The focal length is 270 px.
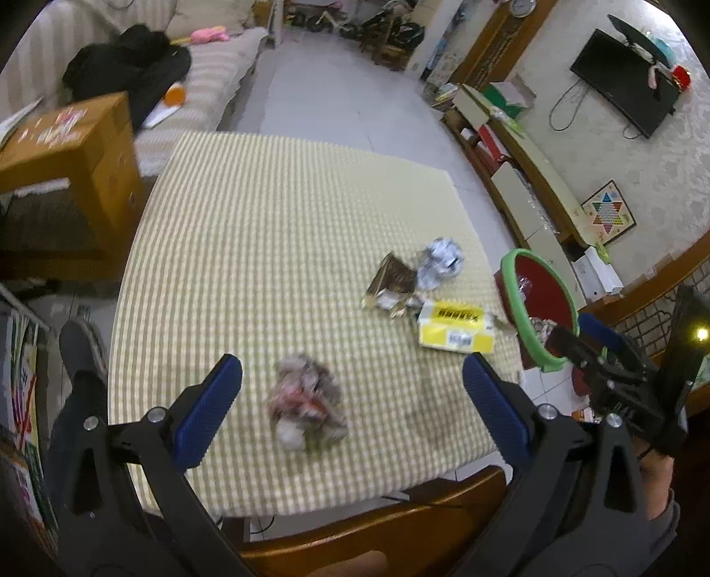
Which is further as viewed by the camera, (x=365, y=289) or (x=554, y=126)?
(x=554, y=126)

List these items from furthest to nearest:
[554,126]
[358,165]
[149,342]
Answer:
[554,126] → [358,165] → [149,342]

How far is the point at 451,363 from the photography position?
31.9 cm

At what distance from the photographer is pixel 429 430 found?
0.867 ft

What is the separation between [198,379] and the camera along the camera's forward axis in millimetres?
217

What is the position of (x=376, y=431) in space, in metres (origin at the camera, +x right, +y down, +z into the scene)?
(0.024, 0.156, 0.249)

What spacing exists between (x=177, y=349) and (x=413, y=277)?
0.288 meters

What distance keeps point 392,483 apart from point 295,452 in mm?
105

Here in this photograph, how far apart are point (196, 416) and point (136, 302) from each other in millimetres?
241

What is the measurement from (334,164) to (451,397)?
15.57 inches

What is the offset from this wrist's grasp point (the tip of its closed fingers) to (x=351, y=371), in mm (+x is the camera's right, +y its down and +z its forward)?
(-1, 62, 144)

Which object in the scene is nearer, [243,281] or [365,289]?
[243,281]

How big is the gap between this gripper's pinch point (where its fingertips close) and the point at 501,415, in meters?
0.076

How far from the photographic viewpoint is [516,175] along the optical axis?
4.182 ft

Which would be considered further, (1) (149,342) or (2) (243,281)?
(2) (243,281)

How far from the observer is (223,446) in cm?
19.4

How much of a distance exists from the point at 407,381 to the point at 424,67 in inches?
135.00

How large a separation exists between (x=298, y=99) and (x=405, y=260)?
5.010ft

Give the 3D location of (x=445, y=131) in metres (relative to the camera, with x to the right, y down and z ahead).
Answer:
(0.720, -1.146, 1.823)

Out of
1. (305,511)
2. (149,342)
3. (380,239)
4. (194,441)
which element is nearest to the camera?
(194,441)

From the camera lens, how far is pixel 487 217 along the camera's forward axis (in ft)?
4.497

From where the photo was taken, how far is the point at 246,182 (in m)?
0.351

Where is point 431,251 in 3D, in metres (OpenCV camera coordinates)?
(0.102, -0.035, 0.345)

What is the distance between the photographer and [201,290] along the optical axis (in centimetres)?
26.0

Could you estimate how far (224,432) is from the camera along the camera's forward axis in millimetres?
202

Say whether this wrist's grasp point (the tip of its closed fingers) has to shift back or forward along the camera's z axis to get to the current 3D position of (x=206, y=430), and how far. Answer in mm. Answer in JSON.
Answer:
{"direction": "back", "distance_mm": 57}

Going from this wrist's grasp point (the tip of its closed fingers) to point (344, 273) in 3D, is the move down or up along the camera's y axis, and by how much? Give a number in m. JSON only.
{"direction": "up", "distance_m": 0.042}
